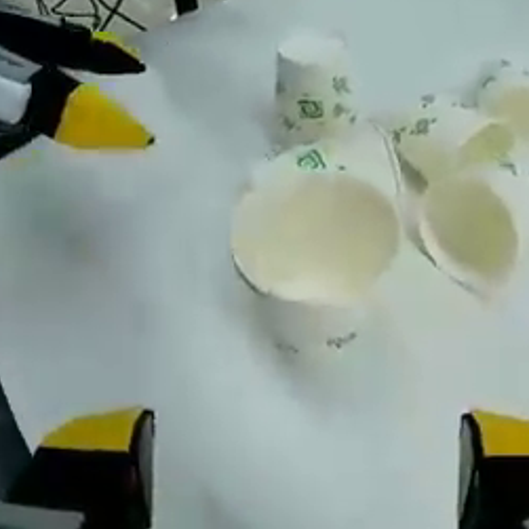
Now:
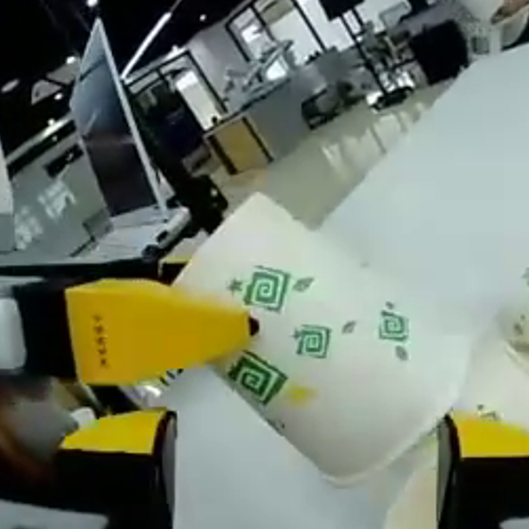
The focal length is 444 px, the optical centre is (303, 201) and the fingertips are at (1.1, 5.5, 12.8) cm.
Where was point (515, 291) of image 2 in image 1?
[408, 106]
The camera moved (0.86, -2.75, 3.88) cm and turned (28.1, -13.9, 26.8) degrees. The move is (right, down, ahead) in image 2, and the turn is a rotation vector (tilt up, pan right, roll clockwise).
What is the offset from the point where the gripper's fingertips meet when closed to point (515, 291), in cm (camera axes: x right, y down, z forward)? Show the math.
Same point in image 1: (408, 106)
Lens distortion: too large to triangulate
Depth by eye ≈ 26.0 cm
Right of the camera ≈ 13.7 cm
Down from the camera ≈ 5.8 cm
From the fingertips = (right, down, depth) − fingertips = (13.7, 5.8, 26.0) − (1.1, 5.5, 12.8) = (12.6, 0.3, 13.2) cm
Would closing now pinch that exact spot? no
